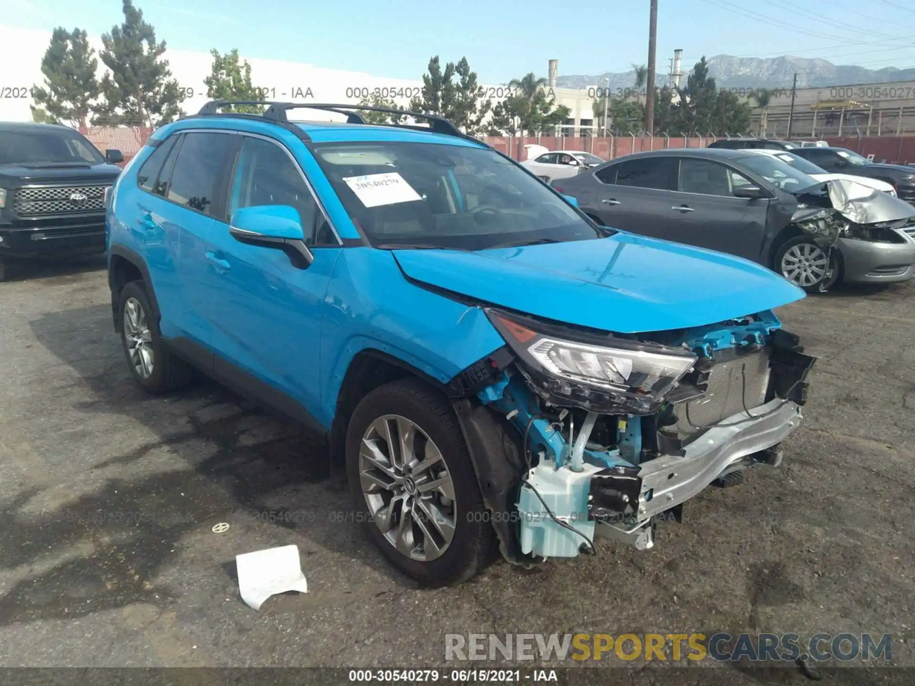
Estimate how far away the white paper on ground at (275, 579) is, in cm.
283.0
